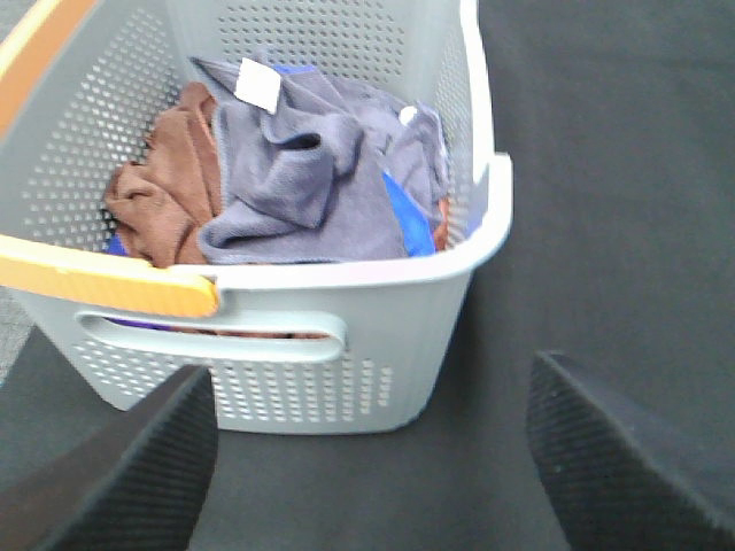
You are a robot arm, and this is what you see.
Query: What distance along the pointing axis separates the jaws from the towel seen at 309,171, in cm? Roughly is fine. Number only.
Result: 25
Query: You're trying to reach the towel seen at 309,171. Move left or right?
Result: left
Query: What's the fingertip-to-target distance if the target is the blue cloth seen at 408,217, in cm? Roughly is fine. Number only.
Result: 31
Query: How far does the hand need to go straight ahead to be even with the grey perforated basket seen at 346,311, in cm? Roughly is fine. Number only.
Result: 12
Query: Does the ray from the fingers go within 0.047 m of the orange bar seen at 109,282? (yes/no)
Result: no
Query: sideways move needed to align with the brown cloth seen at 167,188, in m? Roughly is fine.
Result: left: 0.14
